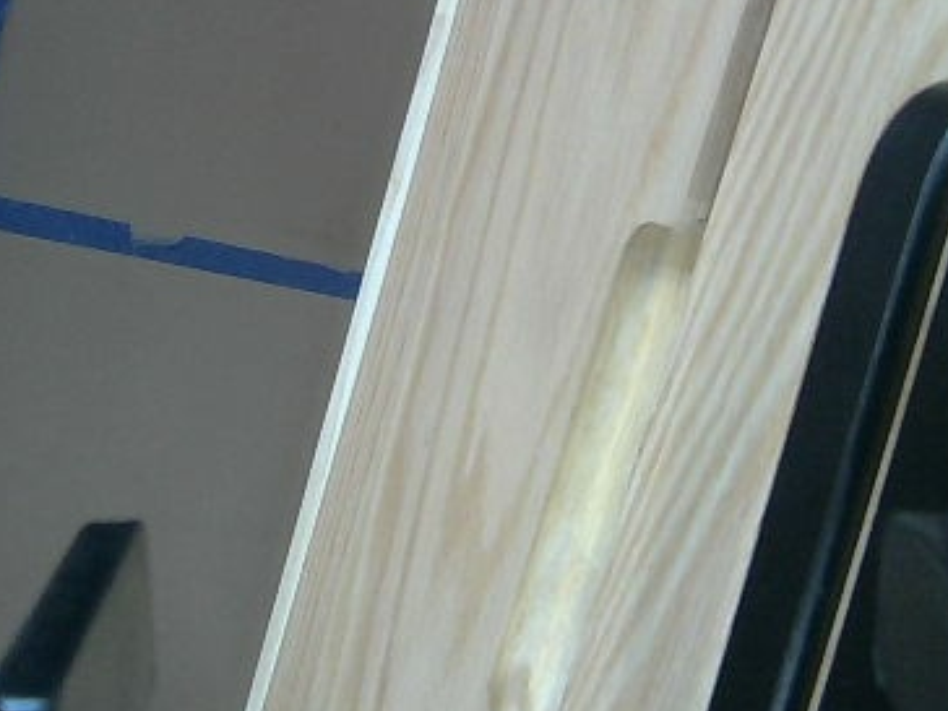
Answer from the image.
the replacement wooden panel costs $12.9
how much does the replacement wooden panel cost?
the replacement wooden panel costs $12.9.
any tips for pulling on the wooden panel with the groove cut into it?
hook into the groove and pull gently
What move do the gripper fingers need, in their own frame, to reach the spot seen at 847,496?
right by 4.5 centimetres / up by 0.6 centimetres / forward by 0.6 centimetres
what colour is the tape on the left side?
blue
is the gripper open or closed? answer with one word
open
